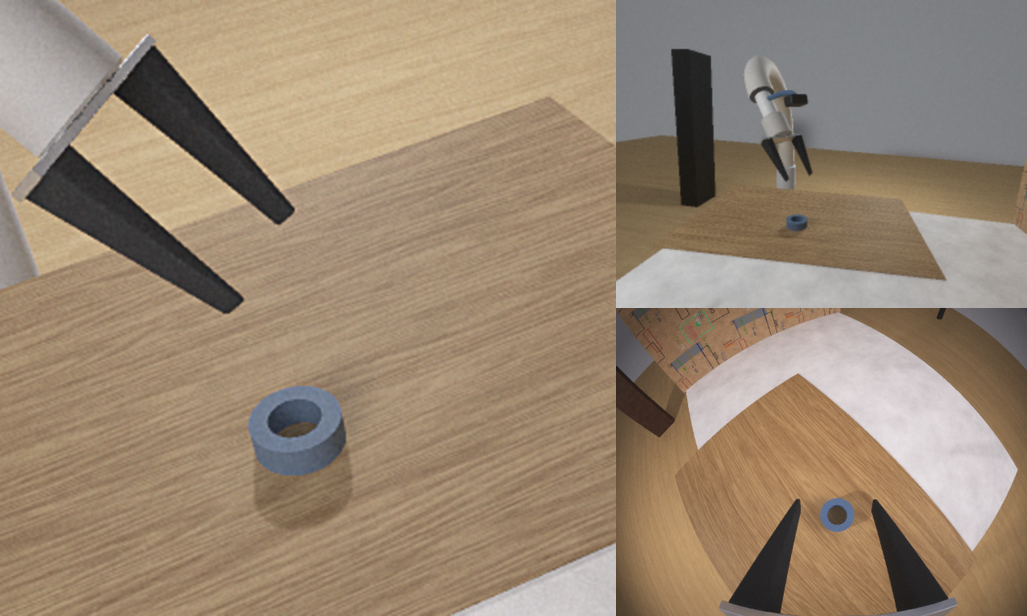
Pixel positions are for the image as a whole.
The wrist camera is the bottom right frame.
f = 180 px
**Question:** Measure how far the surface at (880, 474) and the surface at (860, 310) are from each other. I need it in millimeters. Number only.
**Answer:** 2552

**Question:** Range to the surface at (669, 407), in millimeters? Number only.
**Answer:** 1386

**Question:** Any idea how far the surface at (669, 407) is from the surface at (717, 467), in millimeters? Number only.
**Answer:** 1894

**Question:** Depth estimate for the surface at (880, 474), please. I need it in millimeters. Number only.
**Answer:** 308

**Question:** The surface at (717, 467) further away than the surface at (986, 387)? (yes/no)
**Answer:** no

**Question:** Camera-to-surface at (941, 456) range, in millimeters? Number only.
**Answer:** 312

